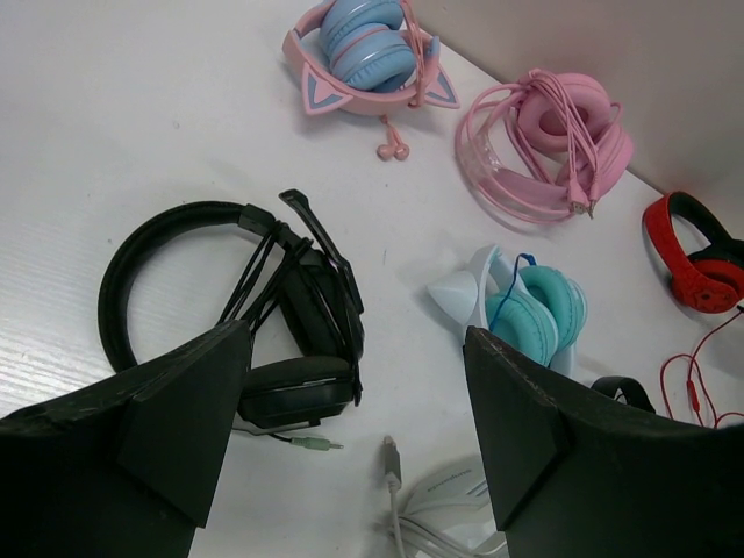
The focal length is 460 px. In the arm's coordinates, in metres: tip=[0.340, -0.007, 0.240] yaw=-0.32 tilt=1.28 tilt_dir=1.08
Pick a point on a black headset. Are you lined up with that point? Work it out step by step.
Black headset: pixel (297, 320)
Where the gripper would land if lowered straight down: (216, 398)
Offset right in the image ≈ 0.042 m
Offset up in the image ≈ 0.054 m
Image right, in the arm's axes = (cos(yaw), sin(yaw)) = (cos(-0.32), sin(-0.32)) = (0.949, -0.315)
Image up, in the arm's axes = (-sin(yaw), cos(yaw)) = (0.315, 0.949)
Move = offset right × image right + offset up × image up = 0.042 × (0.949, -0.315) + 0.054 × (0.315, 0.949) = (0.057, 0.038) m
Goal = tip + move = (0.340, -0.007) + (0.057, 0.038) = (0.397, 0.031) m
Distance to move = √(0.057² + 0.038²) = 0.069 m
Lined up (within 0.02 m)? 0.069 ≥ 0.02, so no
